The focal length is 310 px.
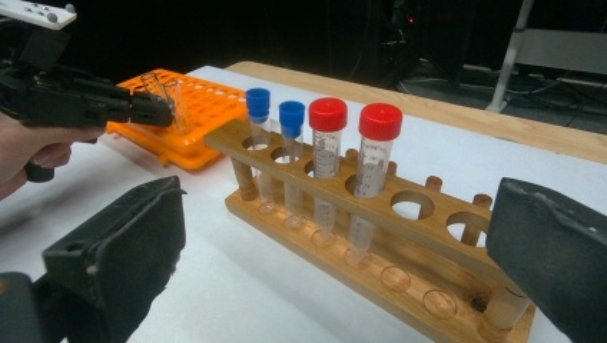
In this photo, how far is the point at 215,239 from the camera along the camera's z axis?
0.272m

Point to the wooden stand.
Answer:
(372,236)

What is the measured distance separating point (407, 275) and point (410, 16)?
2058 millimetres

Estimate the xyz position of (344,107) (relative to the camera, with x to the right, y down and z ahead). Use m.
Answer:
(0.022, -0.033, 0.163)

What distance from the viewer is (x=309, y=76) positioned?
1.931 ft

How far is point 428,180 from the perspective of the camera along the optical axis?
0.647ft

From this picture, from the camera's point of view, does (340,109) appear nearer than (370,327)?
Yes

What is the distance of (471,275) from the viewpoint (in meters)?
0.205

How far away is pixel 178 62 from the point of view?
1.326 metres

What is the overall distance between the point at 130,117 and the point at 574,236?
0.332m

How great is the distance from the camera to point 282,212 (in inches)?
10.62

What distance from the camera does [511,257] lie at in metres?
0.078

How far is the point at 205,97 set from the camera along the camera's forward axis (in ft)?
1.308

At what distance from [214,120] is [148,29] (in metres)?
1.077

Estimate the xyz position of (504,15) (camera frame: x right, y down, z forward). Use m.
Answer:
(1.131, -0.877, 1.730)

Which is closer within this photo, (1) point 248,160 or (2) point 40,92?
(1) point 248,160

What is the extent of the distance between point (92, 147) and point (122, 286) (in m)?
0.439

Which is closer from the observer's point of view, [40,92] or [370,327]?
[370,327]
